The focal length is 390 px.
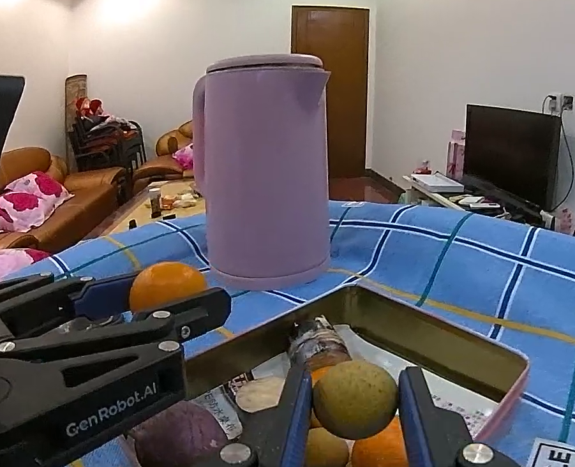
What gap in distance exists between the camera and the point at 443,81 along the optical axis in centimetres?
262.2

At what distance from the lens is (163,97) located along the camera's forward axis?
13.391 ft

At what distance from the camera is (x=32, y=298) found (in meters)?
0.149

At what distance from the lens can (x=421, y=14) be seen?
2838 mm

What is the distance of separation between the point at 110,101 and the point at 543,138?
4.244 m

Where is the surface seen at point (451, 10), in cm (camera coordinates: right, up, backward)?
(110.7, 167.8, -235.6)

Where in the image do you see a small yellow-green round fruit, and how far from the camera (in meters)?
(354,400), 0.105 meters

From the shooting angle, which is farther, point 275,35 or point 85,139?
point 275,35

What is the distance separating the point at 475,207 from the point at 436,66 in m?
1.493

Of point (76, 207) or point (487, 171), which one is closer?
point (487, 171)

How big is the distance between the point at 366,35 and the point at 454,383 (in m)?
4.580

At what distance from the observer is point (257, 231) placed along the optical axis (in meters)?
0.382

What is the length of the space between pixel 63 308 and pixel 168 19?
4603 mm

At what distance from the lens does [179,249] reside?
46.6 cm

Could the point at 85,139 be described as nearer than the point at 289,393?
No

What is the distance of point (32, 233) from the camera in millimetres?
1965

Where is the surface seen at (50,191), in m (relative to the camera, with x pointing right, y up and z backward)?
(-1.763, 0.350, -2.506)

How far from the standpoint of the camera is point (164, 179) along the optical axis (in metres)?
3.203
